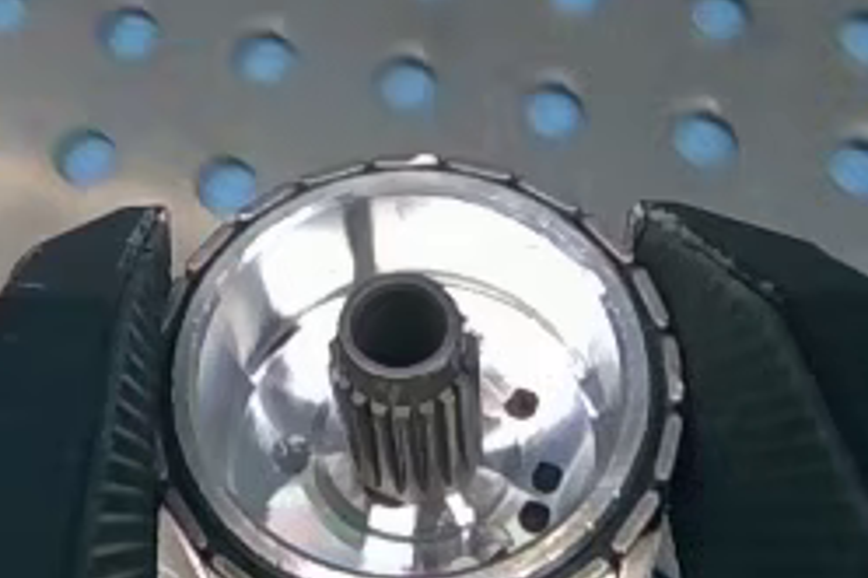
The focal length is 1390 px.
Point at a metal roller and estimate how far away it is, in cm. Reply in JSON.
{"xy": [411, 481], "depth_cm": 8.5}
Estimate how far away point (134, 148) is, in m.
0.151
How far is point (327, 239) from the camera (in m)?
0.096
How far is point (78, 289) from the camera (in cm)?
8.3
